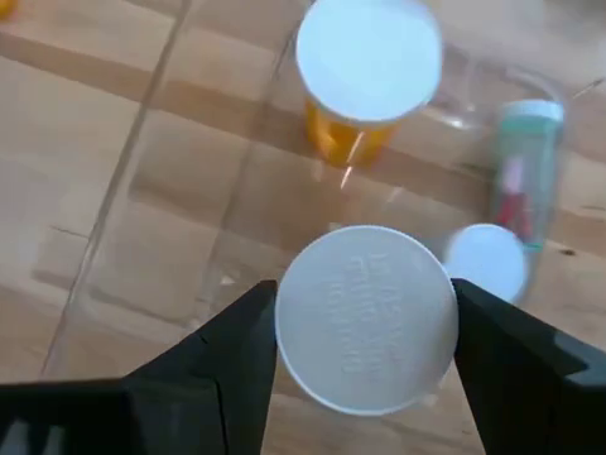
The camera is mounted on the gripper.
**whats closer to the camera the spot at x=342, y=84 or the spot at x=81, y=46
[A] the spot at x=81, y=46
[B] the spot at x=342, y=84**
B

**depth of the spot at x=547, y=344
[A] 11.2 cm
[B] 18.8 cm
[C] 6.6 cm
[D] 31.7 cm**
C

**Calculate the distance from the spot at x=547, y=344 to the spot at x=81, y=46.
[A] 46.4 cm
[B] 203.7 cm
[C] 97.2 cm
[D] 22.1 cm**
D

**If I'm looking through this camera, how far away is the spot at x=371, y=245?
[A] 10.1 cm
[B] 15.7 cm
[C] 24.4 cm**
A

**What's the z-distance of the spot at x=49, y=104 from the camera?
[A] 8.6 cm
[B] 19.4 cm
[C] 5.7 cm
[D] 12.9 cm**
B

**I want to know how far the spot at x=272, y=125 is from the camera.
[A] 12.3 cm
[B] 29.9 cm
[C] 19.2 cm
[D] 46.8 cm**
C

**How far away does the spot at x=361, y=191 sit from the point where this was shot?
[A] 18.9 cm
[B] 36.7 cm
[C] 71.3 cm**
A

